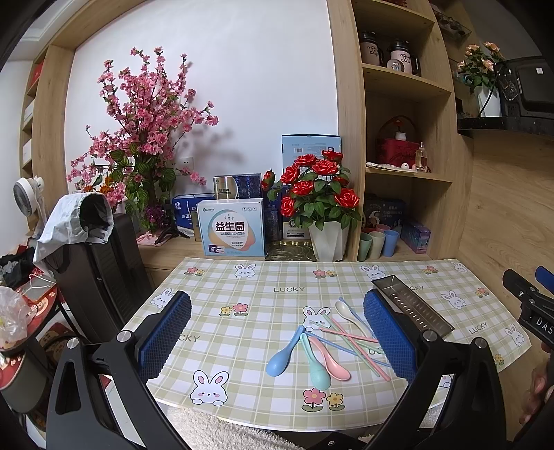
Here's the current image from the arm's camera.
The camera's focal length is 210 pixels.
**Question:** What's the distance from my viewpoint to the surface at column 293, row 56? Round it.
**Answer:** 81 cm

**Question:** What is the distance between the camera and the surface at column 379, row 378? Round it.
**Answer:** 31 cm

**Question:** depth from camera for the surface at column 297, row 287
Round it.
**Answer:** 64 cm

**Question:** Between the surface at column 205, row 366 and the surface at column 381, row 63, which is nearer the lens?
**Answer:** the surface at column 205, row 366

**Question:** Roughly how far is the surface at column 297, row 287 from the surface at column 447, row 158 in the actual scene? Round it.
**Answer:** 79 cm

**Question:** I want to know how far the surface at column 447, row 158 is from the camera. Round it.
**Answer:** 62 cm

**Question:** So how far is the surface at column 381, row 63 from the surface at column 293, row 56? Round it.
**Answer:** 43 cm

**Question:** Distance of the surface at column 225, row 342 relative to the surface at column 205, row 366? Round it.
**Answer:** 8 cm

